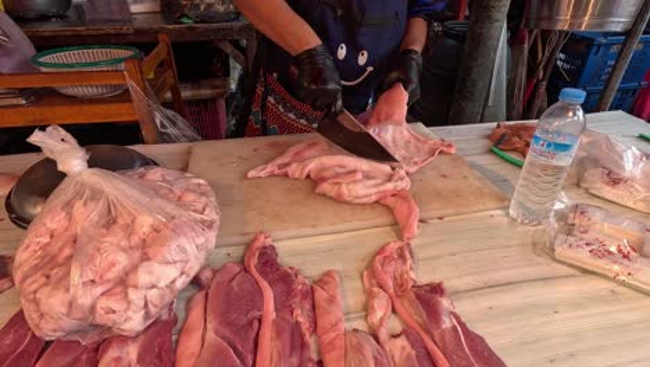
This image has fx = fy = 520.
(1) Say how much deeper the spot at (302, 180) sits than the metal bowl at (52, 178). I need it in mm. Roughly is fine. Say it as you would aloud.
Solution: One hundred sixty-two millimetres
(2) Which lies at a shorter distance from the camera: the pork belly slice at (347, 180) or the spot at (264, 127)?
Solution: The pork belly slice at (347, 180)
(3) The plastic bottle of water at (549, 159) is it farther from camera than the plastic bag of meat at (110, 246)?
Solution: Yes
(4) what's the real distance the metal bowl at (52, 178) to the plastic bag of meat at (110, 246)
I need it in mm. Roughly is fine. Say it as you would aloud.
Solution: Two hundred fifty-two millimetres
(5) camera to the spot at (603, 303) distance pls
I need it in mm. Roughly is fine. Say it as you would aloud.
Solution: Seven hundred seventy-five millimetres
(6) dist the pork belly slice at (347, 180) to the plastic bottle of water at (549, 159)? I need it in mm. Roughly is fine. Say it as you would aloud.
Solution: Three hundred forty-two millimetres
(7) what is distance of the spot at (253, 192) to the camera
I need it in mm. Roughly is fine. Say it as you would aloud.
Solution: Nine hundred seventy-five millimetres
